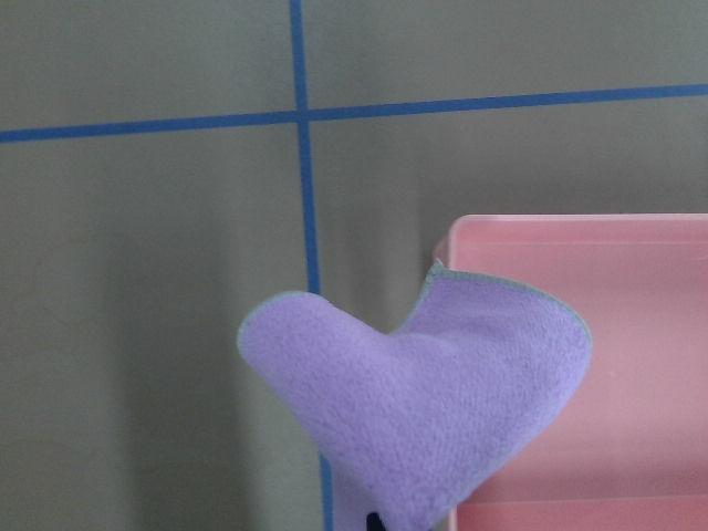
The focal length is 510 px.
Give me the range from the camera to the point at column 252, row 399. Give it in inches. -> 16.8
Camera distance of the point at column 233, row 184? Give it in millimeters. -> 428
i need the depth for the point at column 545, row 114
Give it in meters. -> 0.444
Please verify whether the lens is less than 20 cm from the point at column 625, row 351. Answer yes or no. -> no
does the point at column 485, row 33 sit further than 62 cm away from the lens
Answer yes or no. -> no
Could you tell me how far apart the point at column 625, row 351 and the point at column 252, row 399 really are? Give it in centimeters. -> 32.0
